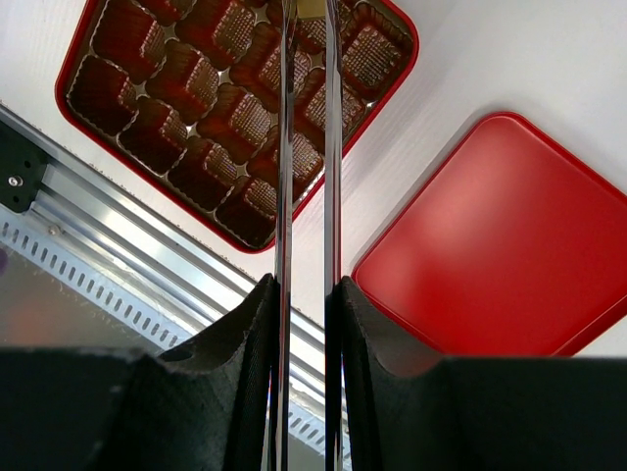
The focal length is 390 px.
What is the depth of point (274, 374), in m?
0.12
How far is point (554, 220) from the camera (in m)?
0.28
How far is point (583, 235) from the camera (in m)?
0.28
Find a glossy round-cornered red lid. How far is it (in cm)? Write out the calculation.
Location: (504, 259)
Endpoints: (425, 186), (599, 334)
Span in pixels = √((599 - 425)² + (334 - 186)²) = 228 px
True span ≈ 18.5 cm
Depth = focal length × true span / span in pixels = 390 × 18.5 / 228 = 31.6 cm
